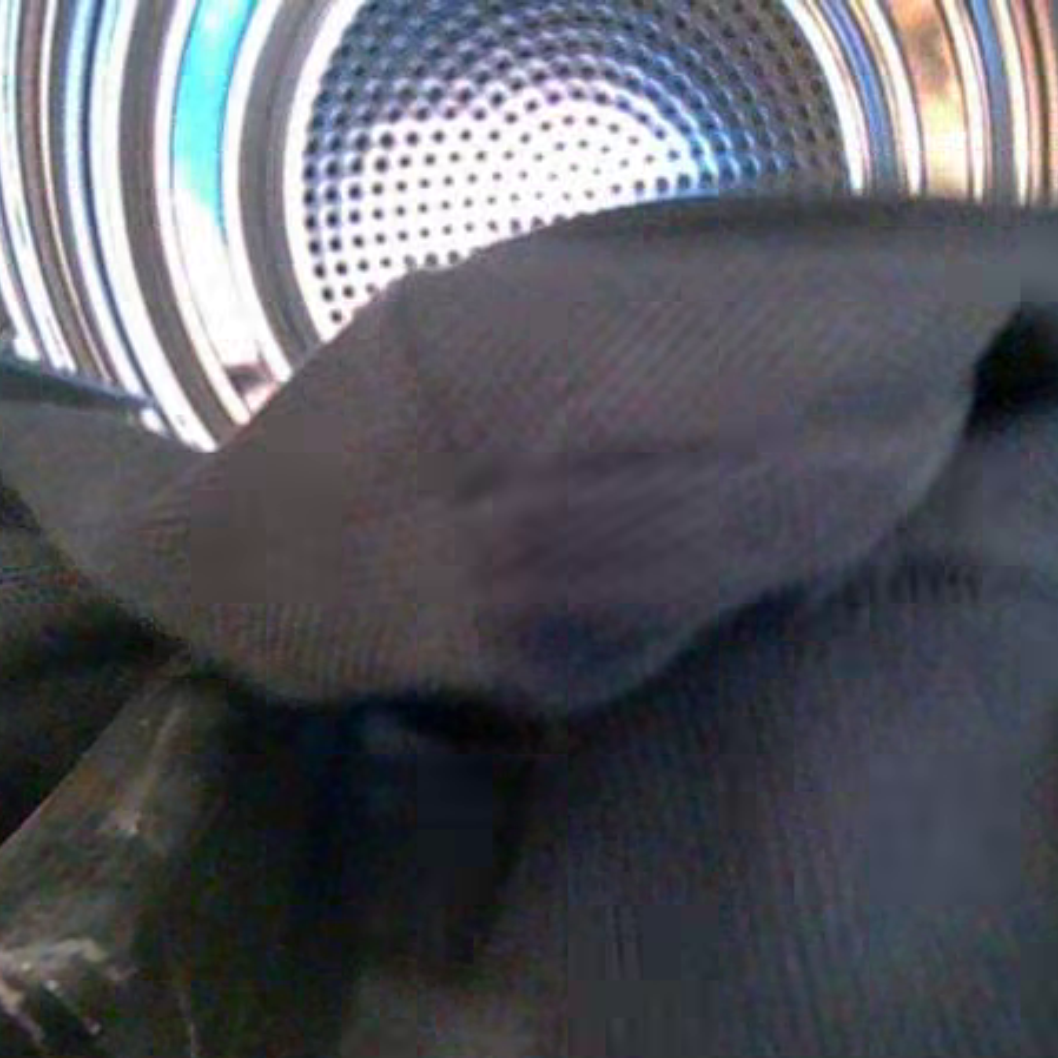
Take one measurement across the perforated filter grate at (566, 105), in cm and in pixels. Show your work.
Real size ~ 28.1 cm
Edges: (304, 180), (805, 38)
Apparent size = sqrt((805 - 304)**2 + (180 - 38)**2) = 521 px
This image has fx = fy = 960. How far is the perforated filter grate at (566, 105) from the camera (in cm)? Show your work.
Depth = focal length * real size / apparent size = 960 * 28.1 / 521 = 51.8 cm
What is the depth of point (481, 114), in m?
0.518
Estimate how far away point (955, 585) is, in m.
0.073
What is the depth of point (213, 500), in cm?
7.0
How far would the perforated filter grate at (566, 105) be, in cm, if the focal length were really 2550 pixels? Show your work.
Depth = focal length * real size / apparent size = 2550 * 28.1 / 521 = 137.5 cm
